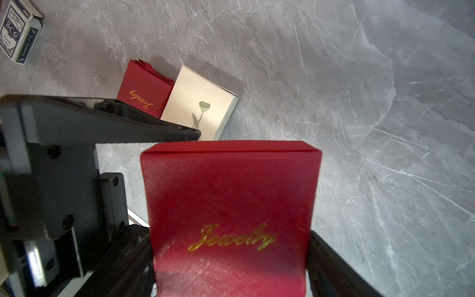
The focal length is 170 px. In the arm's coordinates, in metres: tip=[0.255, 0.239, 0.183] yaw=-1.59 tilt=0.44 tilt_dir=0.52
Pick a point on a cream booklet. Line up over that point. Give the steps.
Cream booklet: at (203, 103)
Going straight down, the gripper lands at: (233, 239)
Gap right in the image ≈ -0.075 m
Gap up in the image ≈ 0.092 m
Image right, in the arm's axes = (cos(yaw), sin(yaw)) = (cos(-1.59), sin(-1.59)) = (-0.019, -1.000)
Image up, in the arm's axes = (-sin(yaw), cos(yaw)) = (1.000, -0.019)
Move = gap right * image right + gap up * image up = -0.075 * (-0.019, -1.000) + 0.092 * (1.000, -0.019) = (0.093, 0.073) m
Goal = tip + move = (0.255, 0.239) + (0.093, 0.073) = (0.348, 0.312) m
Distance to move = sqrt(0.093^2 + 0.073^2) = 0.118 m
Lined up before the move (within 0.02 m)? 0.118 >= 0.02, so no
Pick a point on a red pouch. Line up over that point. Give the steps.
Red pouch: at (145, 90)
Going straight down, the gripper lands at: (233, 239)
Gap right in the image ≈ -0.168 m
Gap up in the image ≈ 0.114 m
Image right, in the arm's axes = (cos(yaw), sin(yaw)) = (cos(-1.59), sin(-1.59)) = (-0.019, -1.000)
Image up, in the arm's axes = (-sin(yaw), cos(yaw)) = (1.000, -0.019)
Move = gap right * image right + gap up * image up = -0.168 * (-0.019, -1.000) + 0.114 * (1.000, -0.019) = (0.117, 0.166) m
Goal = tip + move = (0.255, 0.239) + (0.117, 0.166) = (0.372, 0.405) m
Distance to move = sqrt(0.117^2 + 0.166^2) = 0.203 m
Lined up before the move (within 0.02 m)? 0.203 >= 0.02, so no
